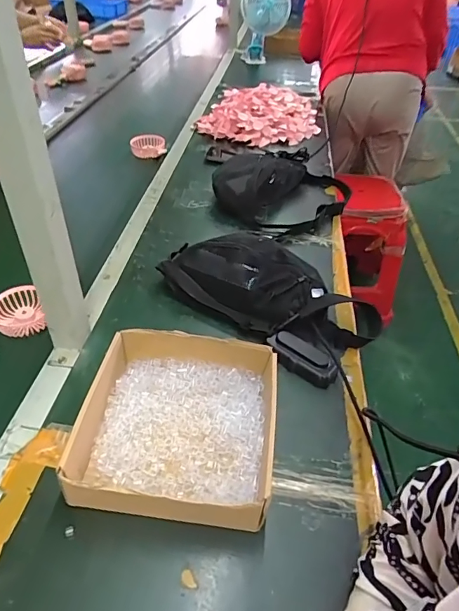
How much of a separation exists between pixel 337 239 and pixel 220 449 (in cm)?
53.9

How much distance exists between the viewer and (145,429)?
511 mm

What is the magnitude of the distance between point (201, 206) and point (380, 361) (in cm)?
88.7

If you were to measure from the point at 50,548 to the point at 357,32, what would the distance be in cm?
146.6

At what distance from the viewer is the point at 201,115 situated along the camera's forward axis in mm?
1270

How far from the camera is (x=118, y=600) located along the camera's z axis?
395mm

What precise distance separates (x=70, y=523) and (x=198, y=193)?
0.714 metres

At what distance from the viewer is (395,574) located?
360mm

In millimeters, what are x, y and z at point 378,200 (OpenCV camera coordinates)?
(488, -346, 1422)

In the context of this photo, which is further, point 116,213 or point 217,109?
point 116,213

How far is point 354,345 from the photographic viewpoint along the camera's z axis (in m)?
0.644

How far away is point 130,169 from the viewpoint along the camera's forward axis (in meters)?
1.775

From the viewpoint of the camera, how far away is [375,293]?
154.2 cm

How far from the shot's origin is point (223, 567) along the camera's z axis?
1.376 ft

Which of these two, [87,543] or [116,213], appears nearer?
[87,543]

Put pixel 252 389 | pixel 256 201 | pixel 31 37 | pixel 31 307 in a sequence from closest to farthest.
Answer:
pixel 252 389 < pixel 31 307 < pixel 256 201 < pixel 31 37

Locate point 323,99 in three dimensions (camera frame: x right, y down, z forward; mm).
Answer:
(304, -668, 1408)

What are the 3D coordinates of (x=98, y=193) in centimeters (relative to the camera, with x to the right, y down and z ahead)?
(-52.8, -45.2, 175.4)

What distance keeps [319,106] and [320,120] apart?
106 mm

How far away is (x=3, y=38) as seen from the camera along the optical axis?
370 millimetres

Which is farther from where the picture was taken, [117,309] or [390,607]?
[117,309]

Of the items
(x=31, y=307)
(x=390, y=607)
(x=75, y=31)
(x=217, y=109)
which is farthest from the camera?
(x=75, y=31)

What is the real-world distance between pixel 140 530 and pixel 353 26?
4.603ft
